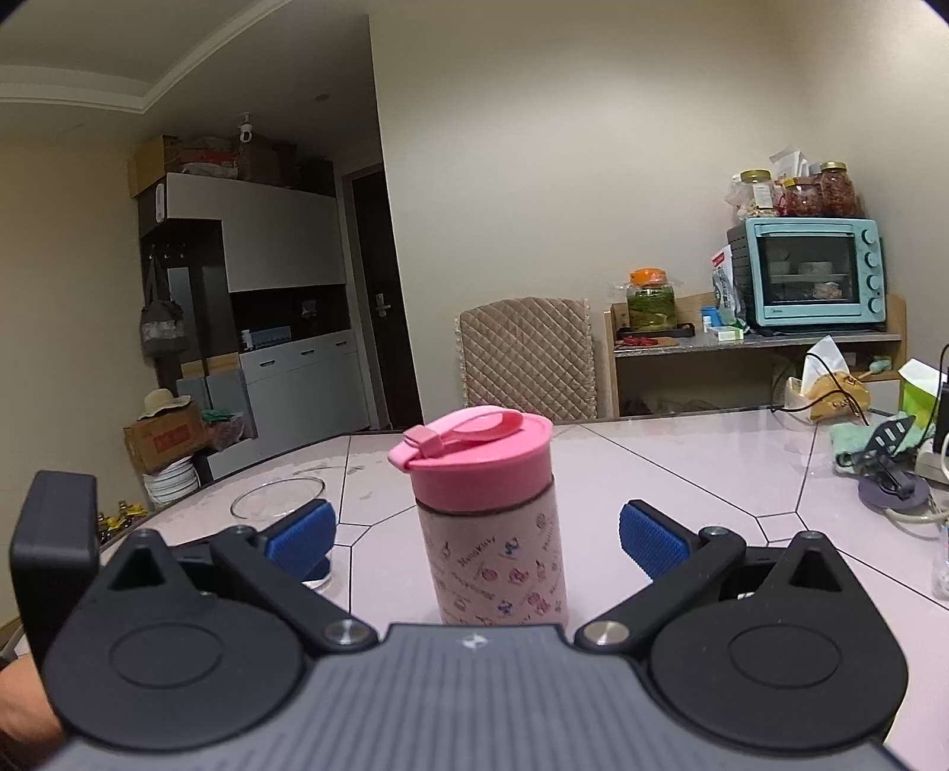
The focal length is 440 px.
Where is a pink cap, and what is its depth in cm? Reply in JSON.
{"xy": [475, 459], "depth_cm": 21.1}
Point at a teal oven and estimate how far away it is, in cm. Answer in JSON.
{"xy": [802, 271], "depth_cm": 90.3}
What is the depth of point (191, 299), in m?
2.13
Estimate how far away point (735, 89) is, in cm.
98.4
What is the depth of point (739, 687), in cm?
3.7
